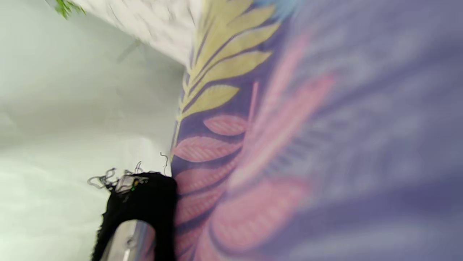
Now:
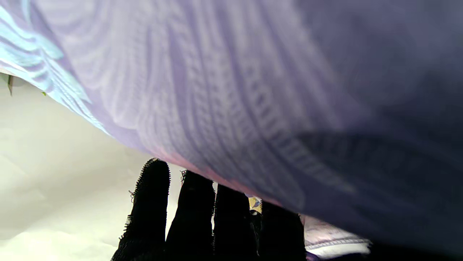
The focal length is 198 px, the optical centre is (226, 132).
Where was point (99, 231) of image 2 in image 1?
[77, 170]
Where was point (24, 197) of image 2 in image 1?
out of view
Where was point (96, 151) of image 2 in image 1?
[81, 81]
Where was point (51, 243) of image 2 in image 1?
[19, 176]
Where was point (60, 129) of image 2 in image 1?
[38, 45]
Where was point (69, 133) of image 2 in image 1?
[49, 52]
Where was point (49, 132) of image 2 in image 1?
[23, 45]
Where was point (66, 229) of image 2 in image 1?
[38, 163]
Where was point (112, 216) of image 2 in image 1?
[94, 157]
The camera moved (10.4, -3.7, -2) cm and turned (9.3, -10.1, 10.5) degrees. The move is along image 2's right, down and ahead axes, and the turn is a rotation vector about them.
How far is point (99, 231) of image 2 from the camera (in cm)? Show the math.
Match in image 1: (77, 170)
Lens distortion: small
With the camera's turn undone = (77, 170) rotated by (-9.3, 10.1, -10.5) degrees = (131, 221)
Shift in x = 131 - 99 = 32 px
Pixels from centre = 131 - 226 = -95 px
Depth = (focal length · move right - pixels from centre · move ahead) / shift = (198 · 10.4 - (-95) · (-2)) / 32 = (2059.2 - 190) / 32 = 1869.2 / 32 = 58.4 cm
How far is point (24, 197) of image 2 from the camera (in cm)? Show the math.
Match in image 1: out of view, so can't triangulate
Depth ≈ 51.3 cm
